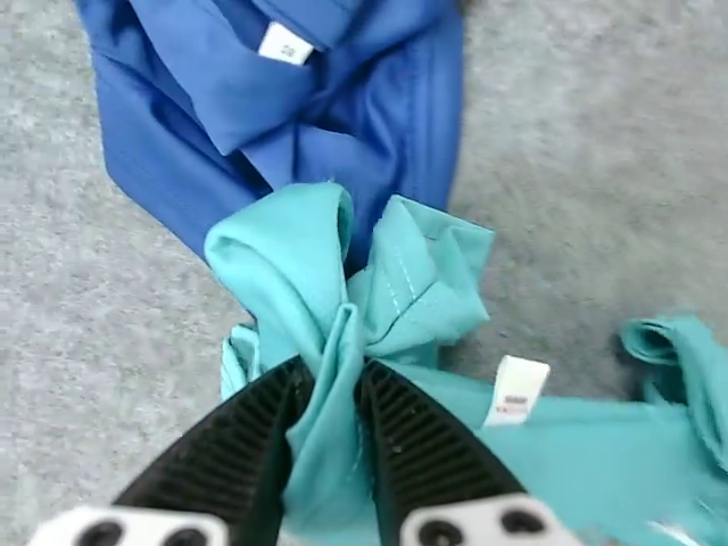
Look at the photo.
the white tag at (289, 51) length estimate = 1.5 cm
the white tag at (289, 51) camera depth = 16.4 cm
